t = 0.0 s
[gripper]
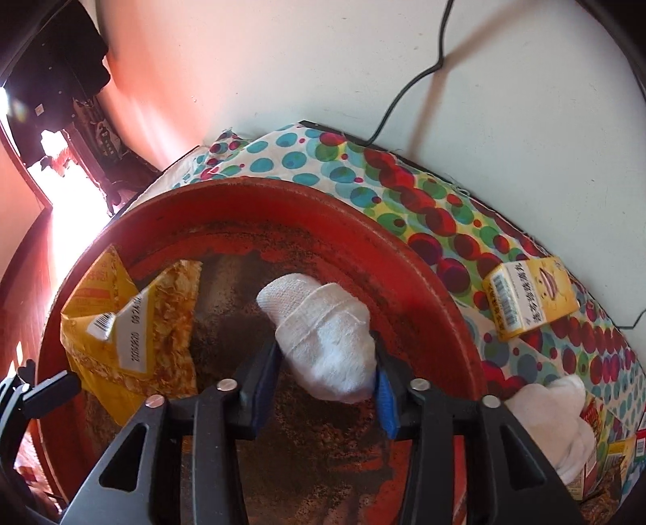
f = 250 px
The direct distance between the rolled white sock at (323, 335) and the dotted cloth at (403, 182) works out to 16.4 cm.
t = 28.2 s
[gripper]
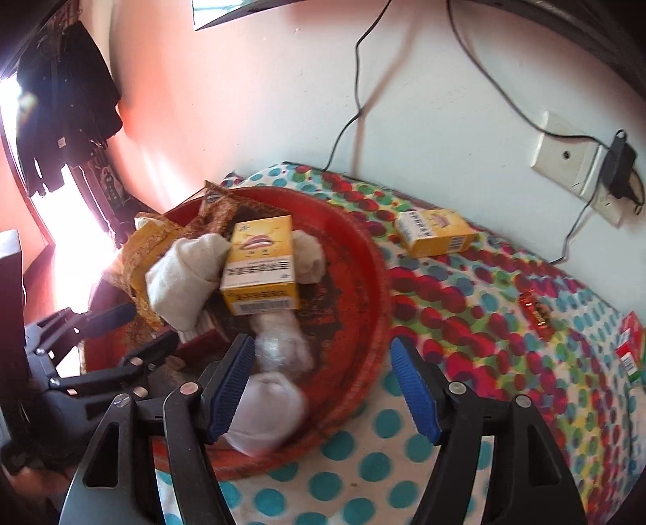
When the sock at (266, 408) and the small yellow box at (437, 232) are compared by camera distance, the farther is the small yellow box.
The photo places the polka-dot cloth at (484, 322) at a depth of 21.1 cm.
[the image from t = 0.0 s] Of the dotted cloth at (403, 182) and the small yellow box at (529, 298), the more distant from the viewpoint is the dotted cloth.
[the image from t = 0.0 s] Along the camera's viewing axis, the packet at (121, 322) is 7.2 cm out.
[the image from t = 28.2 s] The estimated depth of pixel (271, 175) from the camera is 39.7 cm.
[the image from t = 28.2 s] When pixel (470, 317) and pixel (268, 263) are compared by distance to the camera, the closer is pixel (268, 263).
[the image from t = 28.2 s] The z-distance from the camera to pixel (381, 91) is 27.2 cm.
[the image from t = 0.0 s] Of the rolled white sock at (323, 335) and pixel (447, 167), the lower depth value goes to the rolled white sock at (323, 335).
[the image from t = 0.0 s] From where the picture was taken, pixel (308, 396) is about 12.3 cm away.
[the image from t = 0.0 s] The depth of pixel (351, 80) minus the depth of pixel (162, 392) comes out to 13.1 cm.
